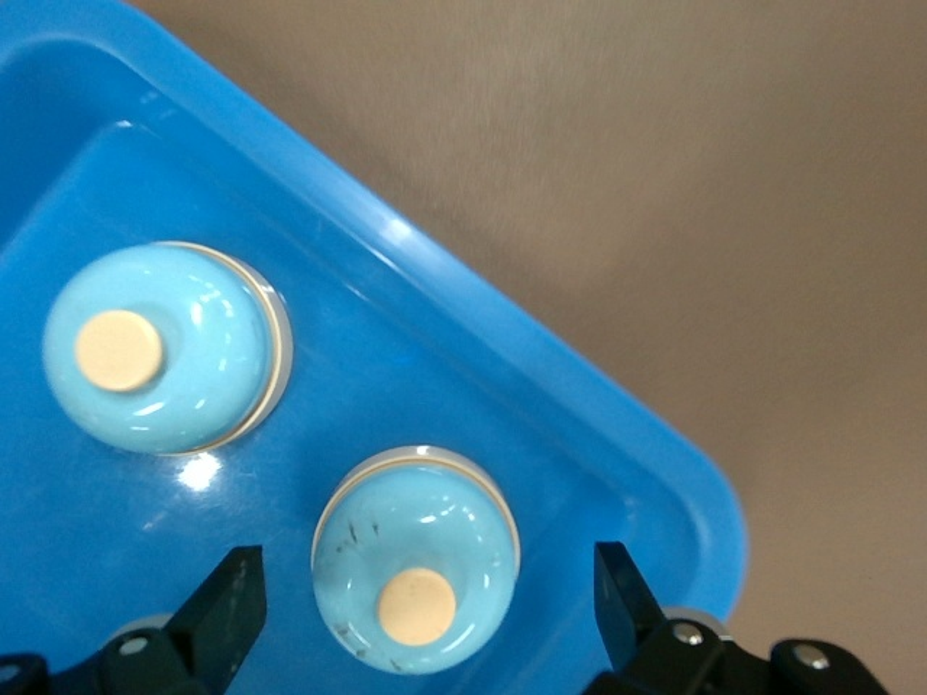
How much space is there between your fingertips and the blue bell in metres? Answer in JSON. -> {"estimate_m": 0.019}
